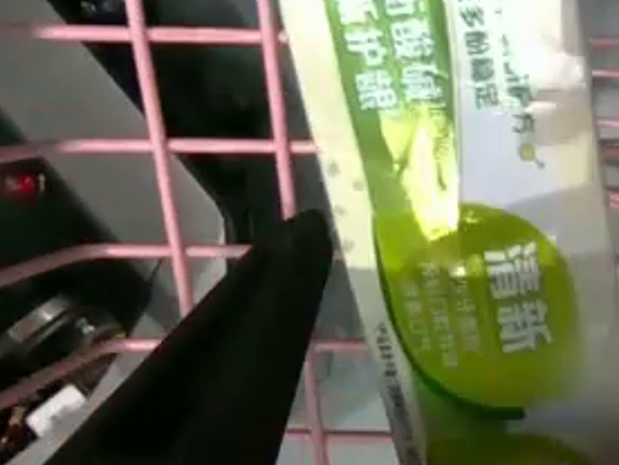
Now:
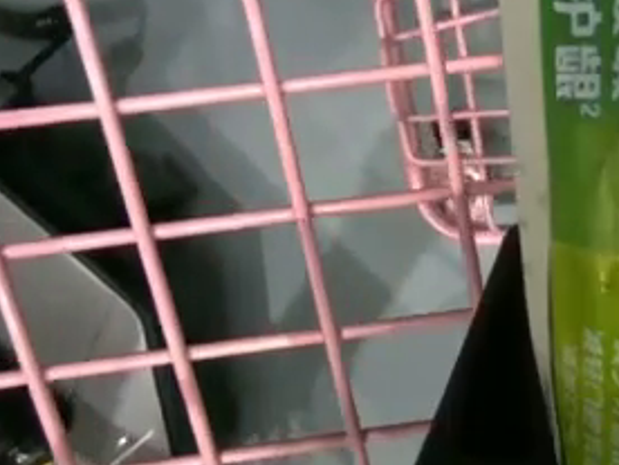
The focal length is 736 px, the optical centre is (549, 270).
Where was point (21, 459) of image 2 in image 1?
[87, 330]
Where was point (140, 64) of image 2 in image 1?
out of view
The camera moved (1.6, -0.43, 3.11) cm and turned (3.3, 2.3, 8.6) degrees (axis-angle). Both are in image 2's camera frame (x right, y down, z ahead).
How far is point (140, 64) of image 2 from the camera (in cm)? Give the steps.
In image 1: out of view, so can't triangulate
Depth by eye ~ 71.5 cm
